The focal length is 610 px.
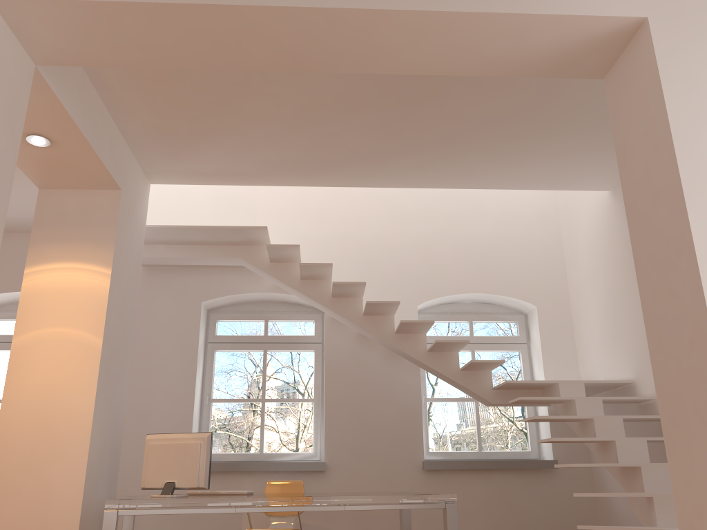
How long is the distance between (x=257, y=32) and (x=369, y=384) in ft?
13.3

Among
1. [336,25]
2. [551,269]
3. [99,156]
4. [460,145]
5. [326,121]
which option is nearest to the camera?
[336,25]

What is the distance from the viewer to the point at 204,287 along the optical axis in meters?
6.52

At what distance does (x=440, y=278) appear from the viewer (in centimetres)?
669

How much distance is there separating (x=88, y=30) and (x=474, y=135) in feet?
9.42

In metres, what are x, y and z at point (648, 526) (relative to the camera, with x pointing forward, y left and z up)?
(3.62, -1.74, -1.55)

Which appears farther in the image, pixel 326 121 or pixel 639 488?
pixel 326 121

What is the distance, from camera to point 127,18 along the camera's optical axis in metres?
2.99

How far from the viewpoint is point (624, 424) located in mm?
5467

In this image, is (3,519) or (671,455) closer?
(671,455)

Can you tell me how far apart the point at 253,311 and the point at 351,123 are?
293 centimetres

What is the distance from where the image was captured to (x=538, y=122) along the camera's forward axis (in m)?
4.64

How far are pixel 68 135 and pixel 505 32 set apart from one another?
110 inches

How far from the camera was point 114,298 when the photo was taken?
15.2 feet

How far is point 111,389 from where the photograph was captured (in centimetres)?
457

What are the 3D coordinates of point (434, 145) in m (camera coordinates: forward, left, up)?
(4.94, -0.65, 0.97)

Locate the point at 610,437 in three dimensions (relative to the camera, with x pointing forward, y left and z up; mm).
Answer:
(4539, -1907, -1277)

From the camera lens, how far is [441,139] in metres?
4.86

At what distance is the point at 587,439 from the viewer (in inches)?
166

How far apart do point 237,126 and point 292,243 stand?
7.37 ft

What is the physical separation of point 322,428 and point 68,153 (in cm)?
373

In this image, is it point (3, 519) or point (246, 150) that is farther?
point (246, 150)

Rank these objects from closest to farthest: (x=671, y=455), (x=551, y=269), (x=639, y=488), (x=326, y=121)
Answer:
(x=671, y=455) < (x=639, y=488) < (x=326, y=121) < (x=551, y=269)
